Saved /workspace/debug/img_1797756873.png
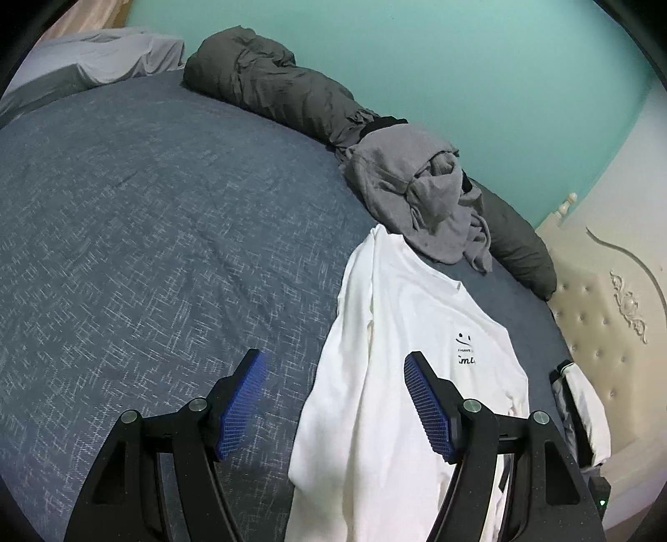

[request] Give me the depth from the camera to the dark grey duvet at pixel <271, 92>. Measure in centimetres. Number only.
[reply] 55.9
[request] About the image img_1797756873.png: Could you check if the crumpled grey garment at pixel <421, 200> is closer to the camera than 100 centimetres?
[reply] Yes.
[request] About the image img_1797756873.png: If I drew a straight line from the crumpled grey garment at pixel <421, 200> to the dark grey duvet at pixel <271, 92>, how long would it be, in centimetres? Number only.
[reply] 51.4
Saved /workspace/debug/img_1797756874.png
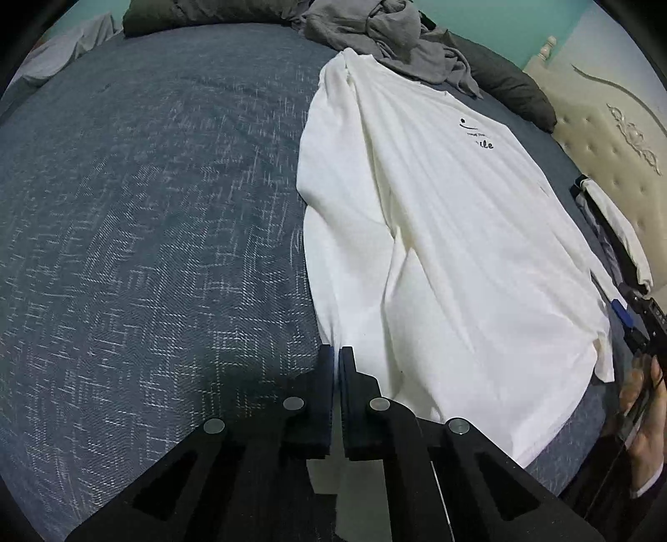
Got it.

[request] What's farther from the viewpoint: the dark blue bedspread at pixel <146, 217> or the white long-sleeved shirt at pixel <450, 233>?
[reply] white long-sleeved shirt
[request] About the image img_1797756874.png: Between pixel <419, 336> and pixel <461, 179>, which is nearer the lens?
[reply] pixel <419, 336>
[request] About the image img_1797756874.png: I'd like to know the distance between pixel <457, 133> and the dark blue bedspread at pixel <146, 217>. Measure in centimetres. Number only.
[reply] 40.3
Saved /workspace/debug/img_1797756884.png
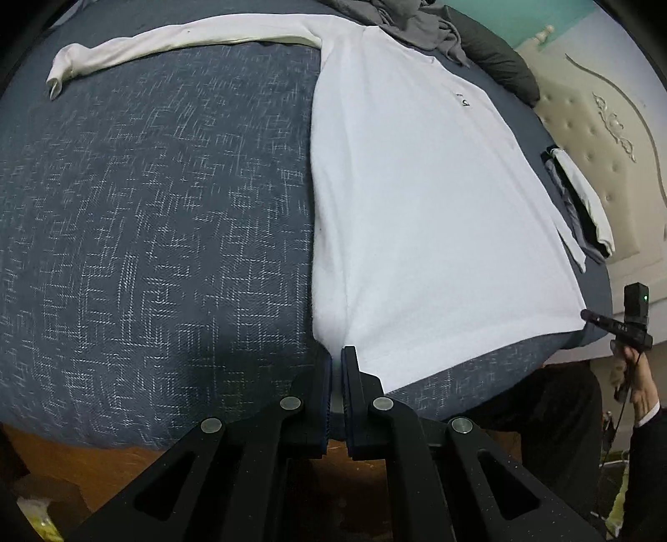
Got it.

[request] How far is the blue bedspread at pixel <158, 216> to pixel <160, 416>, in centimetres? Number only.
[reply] 12.5
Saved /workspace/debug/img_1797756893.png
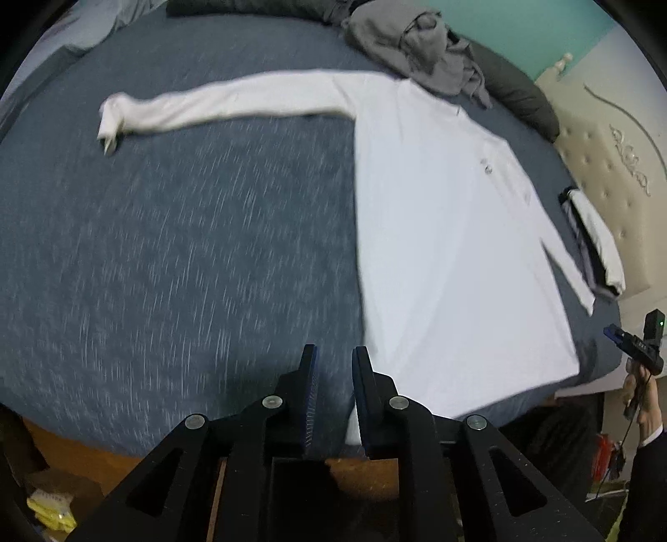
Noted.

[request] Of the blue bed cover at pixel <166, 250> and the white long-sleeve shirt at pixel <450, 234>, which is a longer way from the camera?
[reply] white long-sleeve shirt
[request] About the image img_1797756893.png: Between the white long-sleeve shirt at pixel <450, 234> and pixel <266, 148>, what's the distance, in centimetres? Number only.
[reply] 26.7
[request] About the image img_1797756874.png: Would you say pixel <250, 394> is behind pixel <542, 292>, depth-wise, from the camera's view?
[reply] No.
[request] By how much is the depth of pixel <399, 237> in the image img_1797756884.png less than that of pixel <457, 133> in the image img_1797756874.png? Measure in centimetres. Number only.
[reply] 13.0
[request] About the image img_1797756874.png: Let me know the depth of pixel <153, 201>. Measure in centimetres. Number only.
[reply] 14.1
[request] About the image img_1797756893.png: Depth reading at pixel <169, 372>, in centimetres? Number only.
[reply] 16.9
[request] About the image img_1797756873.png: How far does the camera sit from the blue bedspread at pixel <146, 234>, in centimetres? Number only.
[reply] 22.0
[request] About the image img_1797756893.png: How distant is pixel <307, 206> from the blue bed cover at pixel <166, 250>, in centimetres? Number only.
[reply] 15.6
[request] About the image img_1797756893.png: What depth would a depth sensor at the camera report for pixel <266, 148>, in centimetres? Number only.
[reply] 27.4
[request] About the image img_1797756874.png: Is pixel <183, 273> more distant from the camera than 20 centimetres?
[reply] No.
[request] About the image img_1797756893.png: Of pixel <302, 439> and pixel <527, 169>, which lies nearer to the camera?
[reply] pixel <302, 439>
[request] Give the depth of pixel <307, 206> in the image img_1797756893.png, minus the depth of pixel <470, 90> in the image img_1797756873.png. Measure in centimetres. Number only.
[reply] -49.2
